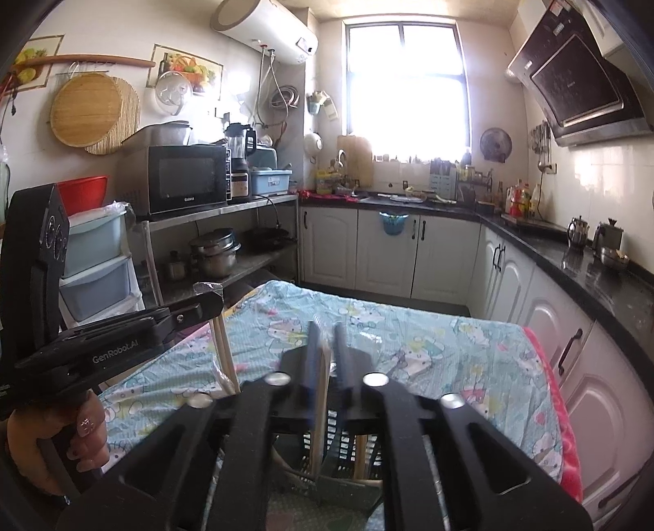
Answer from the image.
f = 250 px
Tell me how far into the scene pixel (x=325, y=158) sits, measured from the camera. Use m. Tell me briefly.
Maybe 2.08 metres.
From the camera, how far is pixel (x=256, y=174), in m? Tell me briefly.
The depth is 1.33 metres.
pixel (x=410, y=85) further from lens than pixel (x=187, y=348)
Yes.
Could you estimate how far pixel (x=410, y=164) is from the camera, in m? Tell me briefly.
About 1.89 metres.
Between pixel (x=415, y=62) and pixel (x=187, y=348), how far is it, in m? Tell me briefly.
It's about 2.63 metres.
depth from camera for pixel (x=204, y=254)
Use m. Tell me briefly.
I'd say 1.09 metres.
How much distance lies between pixel (x=256, y=174) and pixel (x=410, y=164), point to point, in m? Tell me briefly.
1.28 metres or so.
